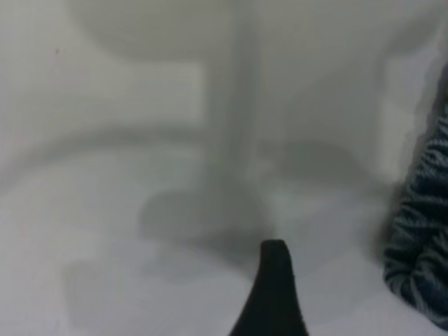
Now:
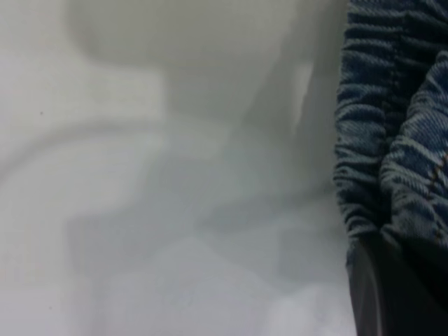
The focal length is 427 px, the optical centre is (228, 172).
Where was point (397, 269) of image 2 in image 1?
on the gripper
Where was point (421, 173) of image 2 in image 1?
out of view
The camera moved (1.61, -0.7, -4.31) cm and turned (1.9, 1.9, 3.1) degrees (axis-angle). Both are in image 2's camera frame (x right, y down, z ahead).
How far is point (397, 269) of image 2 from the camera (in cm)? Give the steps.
Same point in image 1: it moves with the camera, so can't triangulate
Depth by eye ≈ 10.2 cm
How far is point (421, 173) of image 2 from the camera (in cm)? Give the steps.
Same point in image 1: out of view, so can't triangulate
Depth by eye ≈ 12.7 cm
